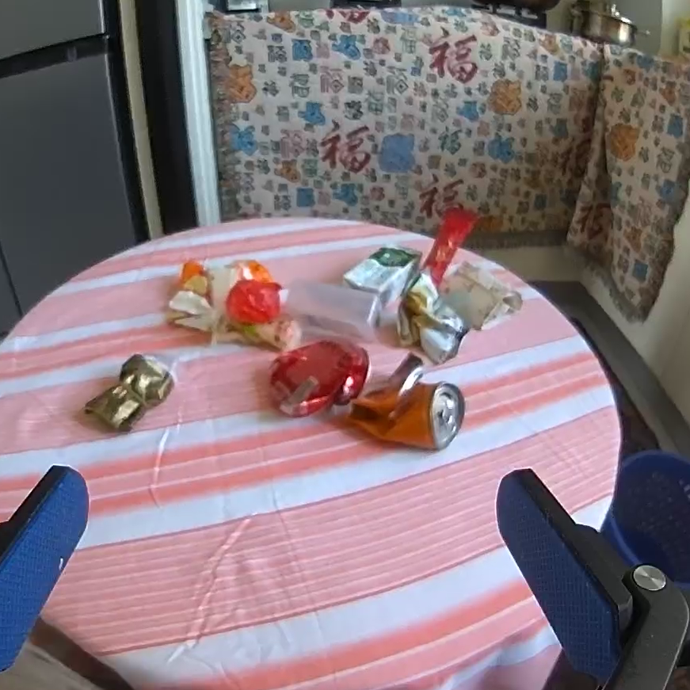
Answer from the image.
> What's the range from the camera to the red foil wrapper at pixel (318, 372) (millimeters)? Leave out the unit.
400
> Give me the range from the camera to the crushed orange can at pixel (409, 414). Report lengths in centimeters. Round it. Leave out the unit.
37
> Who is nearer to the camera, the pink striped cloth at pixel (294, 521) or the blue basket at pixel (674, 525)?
pink striped cloth
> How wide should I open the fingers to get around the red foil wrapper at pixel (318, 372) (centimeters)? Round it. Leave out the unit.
9
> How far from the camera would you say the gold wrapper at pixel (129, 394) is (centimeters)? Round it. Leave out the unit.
41
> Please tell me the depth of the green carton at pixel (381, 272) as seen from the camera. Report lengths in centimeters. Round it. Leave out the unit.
55
